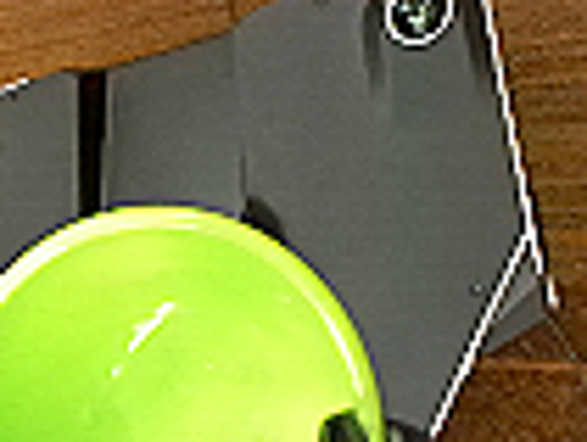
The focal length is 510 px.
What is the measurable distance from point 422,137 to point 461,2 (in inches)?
4.56

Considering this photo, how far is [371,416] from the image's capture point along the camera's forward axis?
0.413 ft

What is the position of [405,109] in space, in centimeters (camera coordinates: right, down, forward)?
(9.3, -9.4, 42.1)

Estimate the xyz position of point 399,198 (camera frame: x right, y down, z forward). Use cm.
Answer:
(8.7, -1.9, 41.5)

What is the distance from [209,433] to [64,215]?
0.456 meters

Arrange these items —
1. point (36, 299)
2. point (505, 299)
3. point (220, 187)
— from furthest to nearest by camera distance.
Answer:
point (220, 187)
point (505, 299)
point (36, 299)

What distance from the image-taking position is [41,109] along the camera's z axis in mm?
570

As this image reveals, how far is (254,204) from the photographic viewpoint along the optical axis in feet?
1.499

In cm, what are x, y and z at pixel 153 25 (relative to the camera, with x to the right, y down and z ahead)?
(-19.8, -27.9, 71.1)

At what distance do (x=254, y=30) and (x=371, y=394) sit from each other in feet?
1.364

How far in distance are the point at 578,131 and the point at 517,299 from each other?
0.781ft

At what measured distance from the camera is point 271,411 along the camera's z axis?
147 mm

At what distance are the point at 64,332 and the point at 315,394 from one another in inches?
2.96

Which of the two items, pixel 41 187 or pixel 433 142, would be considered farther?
pixel 41 187

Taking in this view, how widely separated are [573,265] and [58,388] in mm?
528

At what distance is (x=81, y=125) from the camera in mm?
554

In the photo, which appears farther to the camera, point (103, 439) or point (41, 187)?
point (41, 187)

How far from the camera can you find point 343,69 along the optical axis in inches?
17.40

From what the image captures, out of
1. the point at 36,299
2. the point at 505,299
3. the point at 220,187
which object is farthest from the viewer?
the point at 220,187

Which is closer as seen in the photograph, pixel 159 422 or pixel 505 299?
pixel 159 422

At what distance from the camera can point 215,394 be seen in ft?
0.490

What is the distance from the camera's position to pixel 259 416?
14.7cm

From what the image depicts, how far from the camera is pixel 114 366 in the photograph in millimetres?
153
